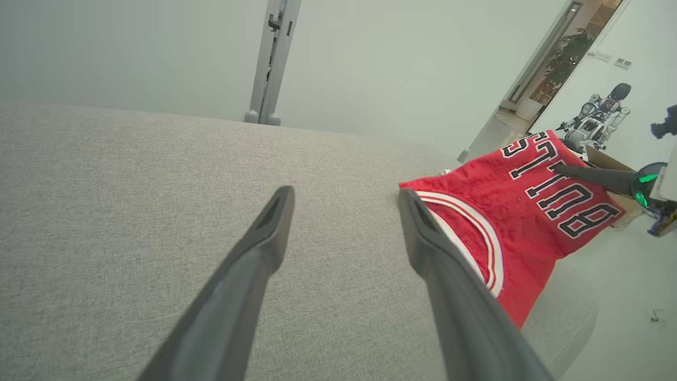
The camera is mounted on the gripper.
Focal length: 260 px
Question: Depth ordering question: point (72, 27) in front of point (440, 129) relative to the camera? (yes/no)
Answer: Yes.

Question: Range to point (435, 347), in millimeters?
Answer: 240mm.

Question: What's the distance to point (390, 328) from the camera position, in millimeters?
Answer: 233mm.

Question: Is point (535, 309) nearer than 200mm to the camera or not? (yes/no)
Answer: No.

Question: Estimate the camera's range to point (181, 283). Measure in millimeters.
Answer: 195mm.

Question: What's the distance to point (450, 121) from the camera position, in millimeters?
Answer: 1121mm.

